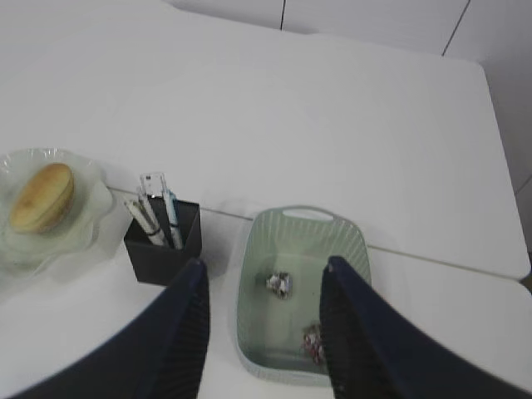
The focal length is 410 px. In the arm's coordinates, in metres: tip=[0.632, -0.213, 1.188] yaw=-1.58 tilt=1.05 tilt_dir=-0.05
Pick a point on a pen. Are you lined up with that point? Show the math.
Pen: pixel (172, 218)
Going straight down, the gripper lands: below the image
Error right in the image: about -0.078 m
Error up in the image: about 0.204 m
Image right, in the arm's axes = (cos(yaw), sin(yaw)) = (cos(-1.58), sin(-1.58)) = (-0.009, -1.000)
Image up, in the arm's axes = (-sin(yaw), cos(yaw)) = (1.000, -0.009)
Move = error right * image right + error up * image up = -0.078 * (-0.009, -1.000) + 0.204 * (1.000, -0.009) = (0.205, 0.076) m
Target = tip + move = (0.632, -0.213) + (0.205, 0.076) = (0.837, -0.137) m
Distance to move = sqrt(0.205^2 + 0.076^2) = 0.219 m
Lined up (within 0.02 m)? 0.219 >= 0.02, so no
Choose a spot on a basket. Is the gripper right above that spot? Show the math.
Basket: pixel (249, 288)
Going straight down, the gripper lands: below the image
Error right in the image: about 0.020 m
Error up in the image: about 0.155 m
Image right, in the arm's axes = (cos(yaw), sin(yaw)) = (cos(-1.58), sin(-1.58)) = (-0.009, -1.000)
Image up, in the arm's axes = (-sin(yaw), cos(yaw)) = (1.000, -0.009)
Move = error right * image right + error up * image up = 0.020 * (-0.009, -1.000) + 0.155 * (1.000, -0.009) = (0.155, -0.021) m
Target = tip + move = (0.632, -0.213) + (0.155, -0.021) = (0.787, -0.234) m
Distance to move = sqrt(0.155^2 + (-0.021)^2) = 0.156 m
Lined up (within 0.02 m)? 0.156 >= 0.02, so no
